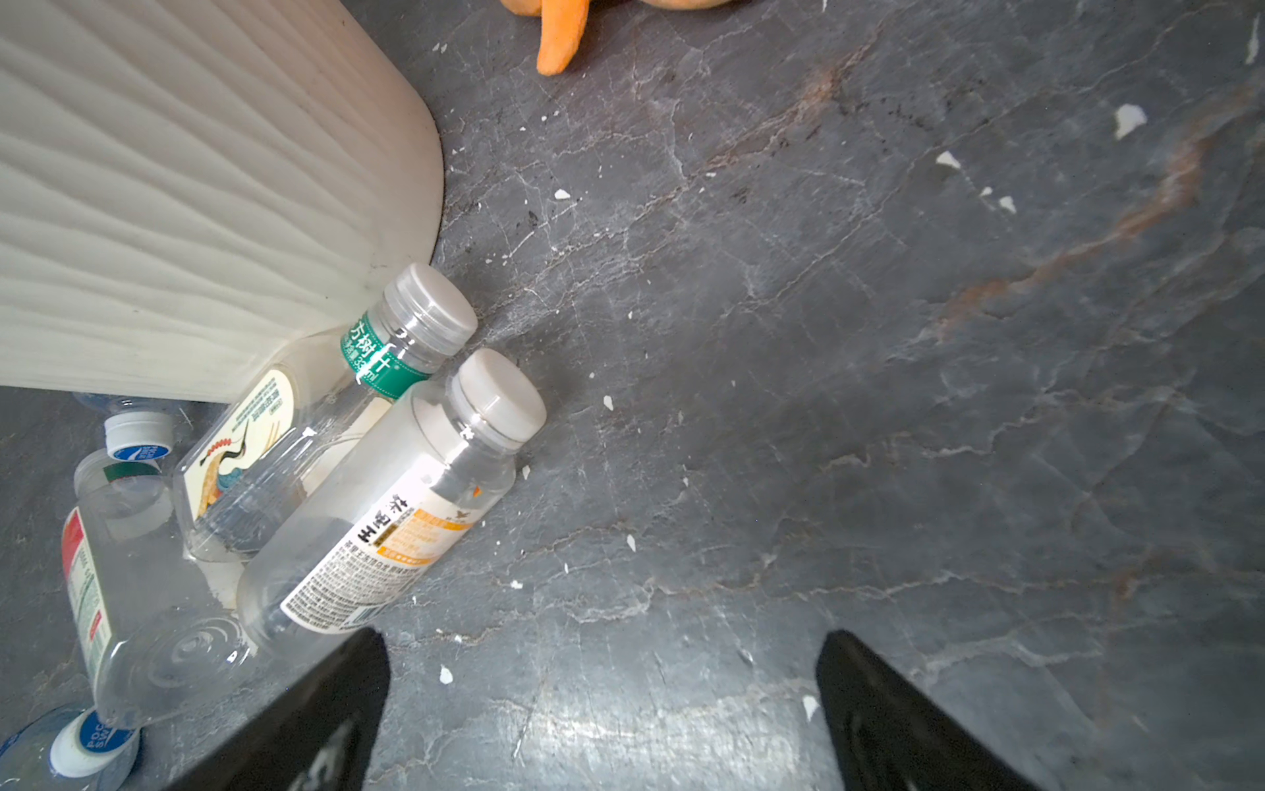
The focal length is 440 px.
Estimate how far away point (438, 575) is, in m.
0.219
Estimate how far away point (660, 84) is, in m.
0.214
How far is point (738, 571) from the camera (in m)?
0.167
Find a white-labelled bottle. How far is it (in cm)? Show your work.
Location: (423, 476)
Endpoints: (341, 461), (439, 557)
Span in the image = sqrt((439 - 341)^2 + (557 - 461)^2) = 137 px
True span: about 5.4 cm
Depth = focal length * true span / span in the image = 440 * 5.4 / 137 = 17.3 cm
